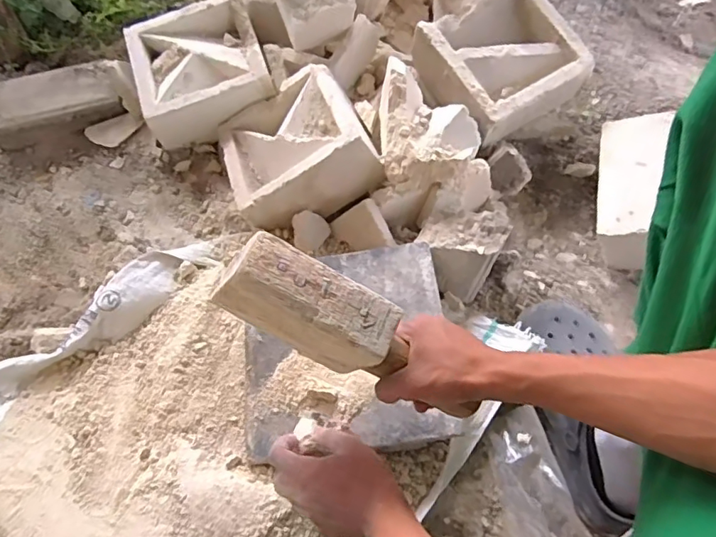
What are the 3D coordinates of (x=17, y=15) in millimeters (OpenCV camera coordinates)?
(-583, -432, 912)

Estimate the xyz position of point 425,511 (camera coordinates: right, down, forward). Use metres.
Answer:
(0.076, 0.273, 0.598)

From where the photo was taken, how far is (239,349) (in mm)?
668

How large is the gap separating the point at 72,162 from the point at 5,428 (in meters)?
0.417

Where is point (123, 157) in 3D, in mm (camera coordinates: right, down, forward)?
(-373, -177, 850)

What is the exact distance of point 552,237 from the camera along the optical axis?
0.806 metres

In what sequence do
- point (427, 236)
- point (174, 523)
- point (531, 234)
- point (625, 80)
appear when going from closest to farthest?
point (174, 523) < point (427, 236) < point (531, 234) < point (625, 80)

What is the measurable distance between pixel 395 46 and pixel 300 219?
43.2 cm

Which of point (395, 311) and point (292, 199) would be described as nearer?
point (395, 311)

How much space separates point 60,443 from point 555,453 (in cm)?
57.7

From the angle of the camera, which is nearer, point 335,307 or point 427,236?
point 335,307

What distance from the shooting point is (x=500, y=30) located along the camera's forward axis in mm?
829

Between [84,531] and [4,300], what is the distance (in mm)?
365

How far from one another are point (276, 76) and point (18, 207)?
17.72 inches

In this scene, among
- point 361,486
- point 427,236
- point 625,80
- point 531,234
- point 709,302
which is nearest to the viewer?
point 709,302

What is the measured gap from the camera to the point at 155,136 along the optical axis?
32.50 inches

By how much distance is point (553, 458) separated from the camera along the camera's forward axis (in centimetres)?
60.3

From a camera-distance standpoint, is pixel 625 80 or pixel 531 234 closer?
pixel 531 234

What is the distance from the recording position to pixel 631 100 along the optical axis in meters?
0.921

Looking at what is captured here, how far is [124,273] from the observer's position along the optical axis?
720 millimetres

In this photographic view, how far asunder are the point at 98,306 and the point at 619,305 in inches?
27.94

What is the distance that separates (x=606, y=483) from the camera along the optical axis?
56.6cm

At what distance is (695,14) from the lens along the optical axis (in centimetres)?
135.6
